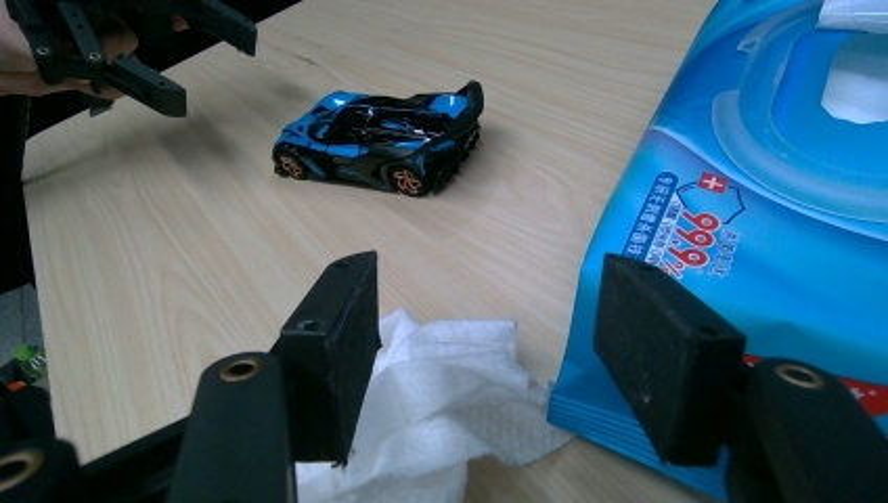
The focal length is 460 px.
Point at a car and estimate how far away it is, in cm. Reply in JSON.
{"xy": [378, 141], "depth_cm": 26.0}
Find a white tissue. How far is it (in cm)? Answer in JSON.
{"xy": [455, 401], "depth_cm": 15.4}
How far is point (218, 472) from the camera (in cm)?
4.8
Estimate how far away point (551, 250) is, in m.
0.208
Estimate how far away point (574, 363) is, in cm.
11.8
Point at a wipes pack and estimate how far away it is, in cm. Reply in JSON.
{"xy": [748, 206], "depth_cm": 12.1}
